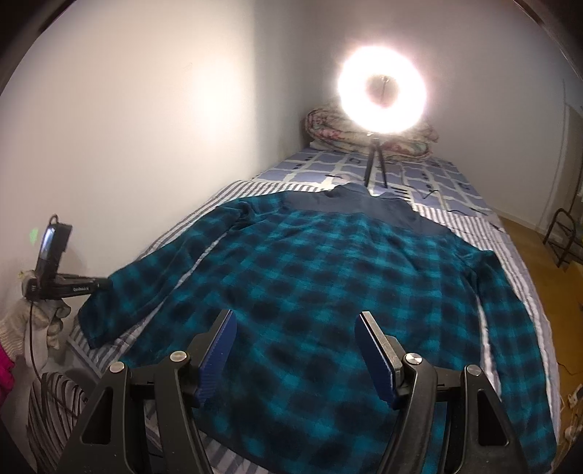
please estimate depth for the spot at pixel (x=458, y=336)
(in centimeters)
24.7 centimeters
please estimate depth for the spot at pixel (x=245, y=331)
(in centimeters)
28.2 centimeters
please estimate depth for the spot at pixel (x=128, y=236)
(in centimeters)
48.6 centimeters
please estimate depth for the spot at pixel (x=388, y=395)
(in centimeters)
6.2 centimeters
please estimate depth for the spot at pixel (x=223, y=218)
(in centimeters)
48.7 centimeters
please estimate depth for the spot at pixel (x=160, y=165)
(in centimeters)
53.7 centimeters
